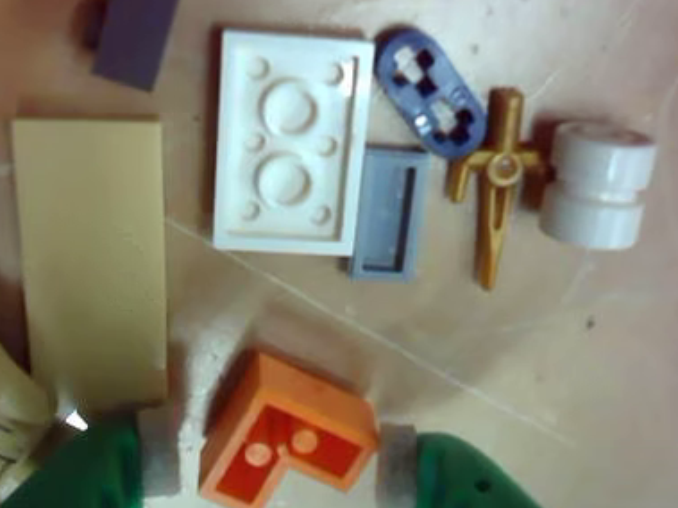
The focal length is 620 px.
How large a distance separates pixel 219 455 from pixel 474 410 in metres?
0.07

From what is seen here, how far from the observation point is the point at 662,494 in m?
0.17

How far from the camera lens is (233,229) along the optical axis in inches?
5.18

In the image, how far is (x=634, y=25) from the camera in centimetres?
14.5

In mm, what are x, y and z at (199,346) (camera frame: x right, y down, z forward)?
(-33, 22, 143)

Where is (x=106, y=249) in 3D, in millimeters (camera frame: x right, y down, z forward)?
(-49, -1, 127)

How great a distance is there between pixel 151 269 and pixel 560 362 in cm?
10.2

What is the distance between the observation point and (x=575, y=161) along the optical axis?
13.5 centimetres

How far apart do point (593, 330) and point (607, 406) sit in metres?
0.02

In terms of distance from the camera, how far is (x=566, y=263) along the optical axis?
0.15 metres

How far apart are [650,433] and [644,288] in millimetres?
40

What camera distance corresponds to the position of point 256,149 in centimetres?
12.8

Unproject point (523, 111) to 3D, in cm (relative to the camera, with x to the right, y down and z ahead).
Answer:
(4.0, -3.1, 14.5)

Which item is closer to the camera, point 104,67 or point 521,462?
point 104,67

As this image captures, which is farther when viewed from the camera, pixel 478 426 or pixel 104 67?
pixel 478 426

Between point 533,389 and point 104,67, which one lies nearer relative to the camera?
point 104,67

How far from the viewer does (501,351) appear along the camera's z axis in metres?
0.16

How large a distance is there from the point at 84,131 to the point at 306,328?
6.5 centimetres

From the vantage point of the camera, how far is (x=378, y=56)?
0.13m

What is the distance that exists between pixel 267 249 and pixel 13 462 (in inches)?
2.76

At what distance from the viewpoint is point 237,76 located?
12.3 centimetres
